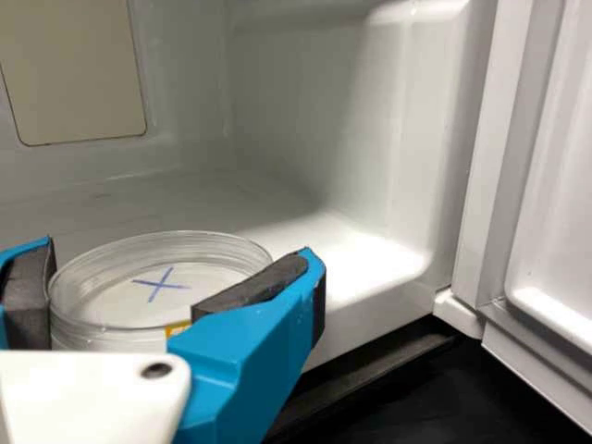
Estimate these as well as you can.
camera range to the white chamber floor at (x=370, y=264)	9.2 in
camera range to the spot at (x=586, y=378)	6.5 in
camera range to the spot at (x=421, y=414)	9.1 in
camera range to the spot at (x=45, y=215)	12.1 in
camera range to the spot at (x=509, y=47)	6.7 in
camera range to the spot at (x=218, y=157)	16.5 in
